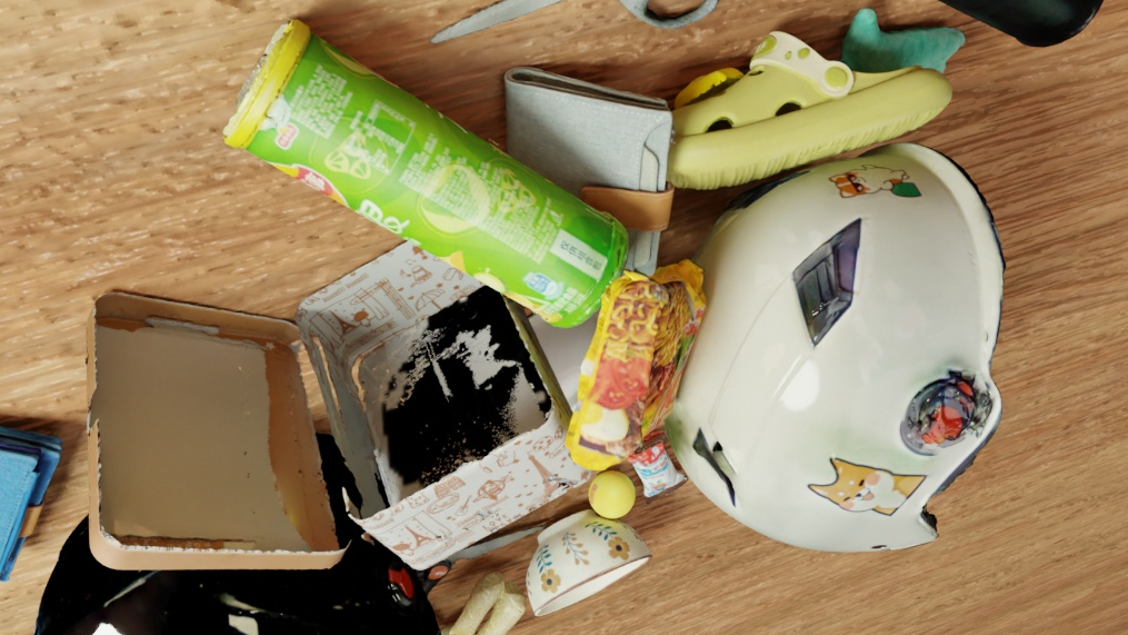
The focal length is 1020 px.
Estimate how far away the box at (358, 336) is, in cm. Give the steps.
Edges: (90, 489), (589, 473)
True size across the view ≈ 29.1 cm
Apparent size = √((589 - 90)² + (489 - 473)²) = 499 px
Distance = focal length · true size / apparent size = 1020 · 29.1 / 499 = 59.5 cm
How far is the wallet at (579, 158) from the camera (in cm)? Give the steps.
Edges: (506, 72), (651, 273)
True size across the view ≈ 14.8 cm
Apparent size = √((651 - 506)² + (273 - 72)²) = 248 px
Distance = focal length · true size / apparent size = 1020 · 14.8 / 248 = 60.9 cm
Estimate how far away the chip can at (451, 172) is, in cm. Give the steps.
Edges: (249, 75), (605, 287)
True size across the view ≈ 22.1 cm
Apparent size = √((605 - 249)² + (287 - 75)²) = 414 px
Distance = focal length · true size / apparent size = 1020 · 22.1 / 414 = 54.4 cm
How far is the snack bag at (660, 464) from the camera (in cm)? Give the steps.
Edges: (647, 439), (672, 489)
True size across the view ≈ 4.9 cm
Apparent size = √((672 - 647)² + (489 - 439)²) = 56 px
Distance = focal length · true size / apparent size = 1020 · 4.9 / 56 = 89.2 cm
